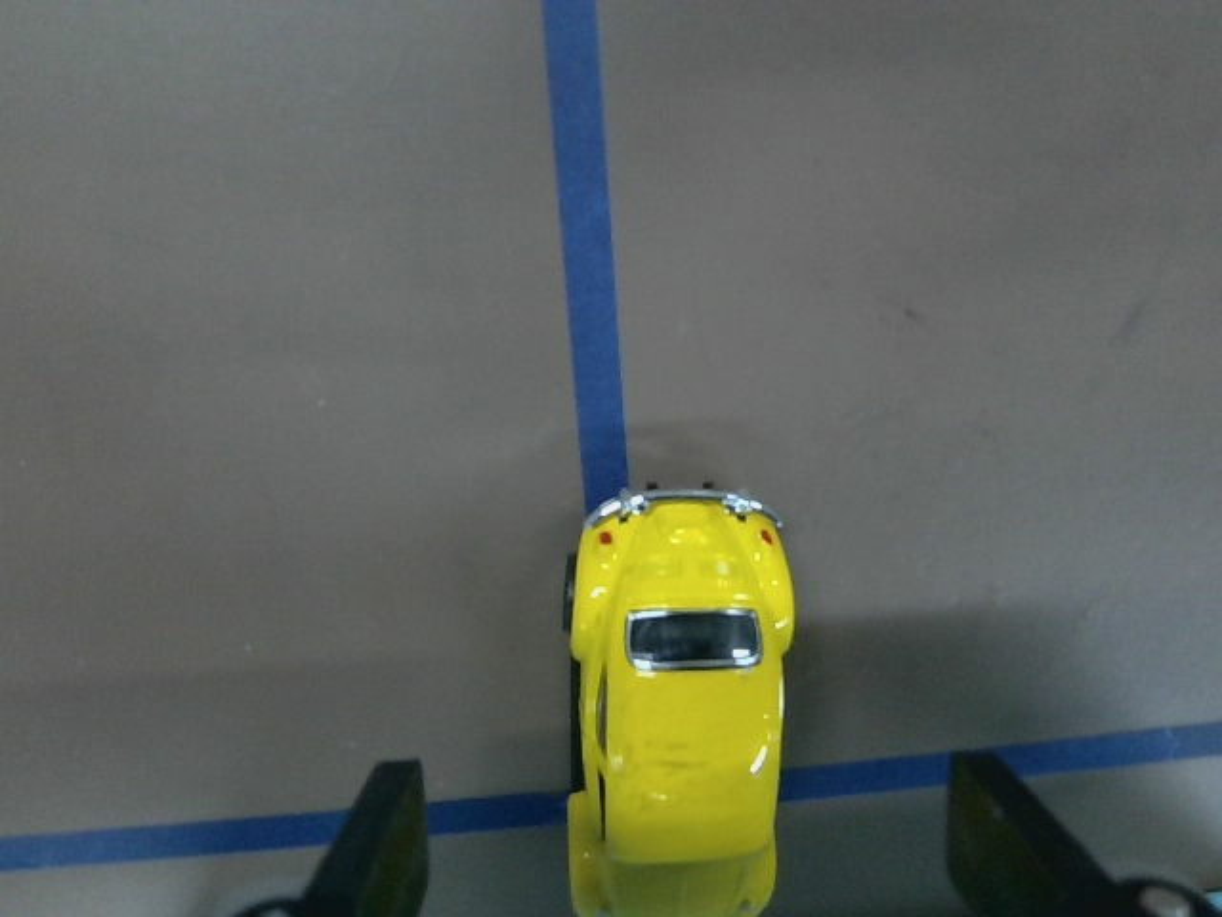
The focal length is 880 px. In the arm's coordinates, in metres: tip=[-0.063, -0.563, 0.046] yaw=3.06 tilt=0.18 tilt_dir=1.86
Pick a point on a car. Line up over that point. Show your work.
Car: pixel (676, 583)
Spot straight below the gripper: (679, 771)
Offset right in the image ~ 0.001 m
Offset up in the image ~ 0.031 m
Image right, in the arm's axes = (cos(yaw), sin(yaw)) = (cos(3.06), sin(3.06)) = (-0.997, 0.082)
Image up, in the arm's axes = (-sin(yaw), cos(yaw)) = (-0.082, -0.997)
Move = offset right * image right + offset up * image up = 0.001 * (-0.997, 0.082) + 0.031 * (-0.082, -0.997) = (-0.004, -0.031) m
New position = tip + move = (-0.063, -0.563) + (-0.004, -0.031) = (-0.067, -0.594) m
Distance to move = sqrt((-0.004)**2 + (-0.031)**2) = 0.031 m
Lined up already (within 0.02 m)? 0.031 >= 0.02, so no
